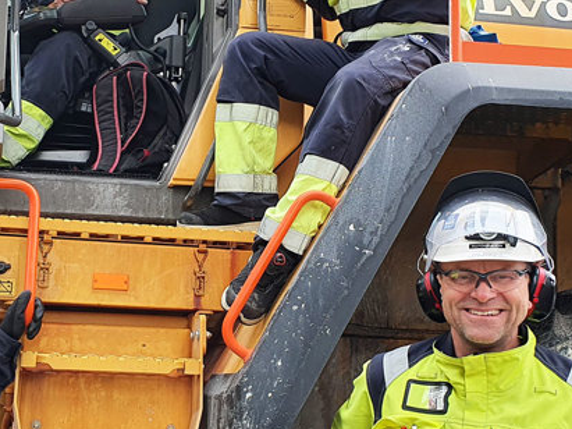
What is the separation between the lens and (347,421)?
2439mm

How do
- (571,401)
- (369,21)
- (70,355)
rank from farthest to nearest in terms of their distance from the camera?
(369,21)
(70,355)
(571,401)

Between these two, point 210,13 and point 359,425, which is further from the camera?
point 210,13

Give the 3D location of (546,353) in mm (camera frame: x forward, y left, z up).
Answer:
(2329, -547, -294)

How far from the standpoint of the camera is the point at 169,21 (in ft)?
13.0

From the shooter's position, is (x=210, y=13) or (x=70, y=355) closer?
(x=70, y=355)

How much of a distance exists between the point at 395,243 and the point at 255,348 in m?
0.76

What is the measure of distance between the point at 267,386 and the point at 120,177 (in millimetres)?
923

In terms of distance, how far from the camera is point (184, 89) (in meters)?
3.47

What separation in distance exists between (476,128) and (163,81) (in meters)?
1.07

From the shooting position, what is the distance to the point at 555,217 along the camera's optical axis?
3122mm

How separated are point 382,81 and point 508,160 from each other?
605 millimetres

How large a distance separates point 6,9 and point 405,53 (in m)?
0.99

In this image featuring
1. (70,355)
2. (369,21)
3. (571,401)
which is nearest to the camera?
(571,401)

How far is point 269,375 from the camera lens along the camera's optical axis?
2.37 meters

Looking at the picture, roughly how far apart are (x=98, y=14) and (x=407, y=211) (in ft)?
4.46

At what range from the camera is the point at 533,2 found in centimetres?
355

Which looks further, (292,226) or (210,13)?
(210,13)

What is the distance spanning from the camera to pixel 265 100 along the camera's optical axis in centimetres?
287

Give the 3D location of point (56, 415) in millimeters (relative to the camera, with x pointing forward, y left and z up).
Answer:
(2609, 569, -499)

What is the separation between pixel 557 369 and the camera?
228 centimetres

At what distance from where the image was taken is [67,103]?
128 inches

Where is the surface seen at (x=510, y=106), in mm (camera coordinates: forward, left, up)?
(2601, -525, 254)
